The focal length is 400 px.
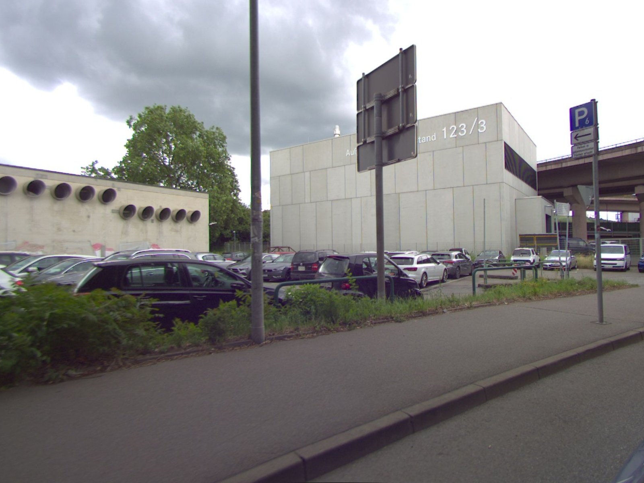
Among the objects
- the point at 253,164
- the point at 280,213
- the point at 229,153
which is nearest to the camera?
the point at 253,164

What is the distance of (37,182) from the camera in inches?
1044

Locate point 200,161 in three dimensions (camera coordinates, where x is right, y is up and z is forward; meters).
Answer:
(-14.05, 8.92, 46.89)

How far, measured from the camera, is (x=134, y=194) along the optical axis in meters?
32.0

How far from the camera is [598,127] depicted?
659cm

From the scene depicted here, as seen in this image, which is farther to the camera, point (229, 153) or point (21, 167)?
point (229, 153)

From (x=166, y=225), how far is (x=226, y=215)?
651 inches

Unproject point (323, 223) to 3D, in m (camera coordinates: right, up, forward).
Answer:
(0.18, 2.47, 55.55)

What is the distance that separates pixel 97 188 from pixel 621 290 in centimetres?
3146

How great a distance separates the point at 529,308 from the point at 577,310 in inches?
32.9

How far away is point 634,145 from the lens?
1802 inches

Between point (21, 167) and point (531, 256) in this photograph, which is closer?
point (21, 167)

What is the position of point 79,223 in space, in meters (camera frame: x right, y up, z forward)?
(-16.87, 1.24, 28.70)

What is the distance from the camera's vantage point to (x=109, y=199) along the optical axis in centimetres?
3042

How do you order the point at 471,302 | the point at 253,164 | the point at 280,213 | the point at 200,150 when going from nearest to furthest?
the point at 253,164 → the point at 471,302 → the point at 200,150 → the point at 280,213

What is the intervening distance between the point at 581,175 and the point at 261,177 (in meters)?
67.5

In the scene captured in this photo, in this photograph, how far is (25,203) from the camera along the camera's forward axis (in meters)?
26.1

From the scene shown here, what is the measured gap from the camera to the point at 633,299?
9.20 metres

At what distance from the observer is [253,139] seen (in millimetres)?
5581

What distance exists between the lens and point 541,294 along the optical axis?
9650 millimetres

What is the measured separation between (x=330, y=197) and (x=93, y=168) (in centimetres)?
2846

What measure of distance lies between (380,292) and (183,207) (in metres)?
30.9

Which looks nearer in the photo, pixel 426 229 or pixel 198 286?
pixel 198 286
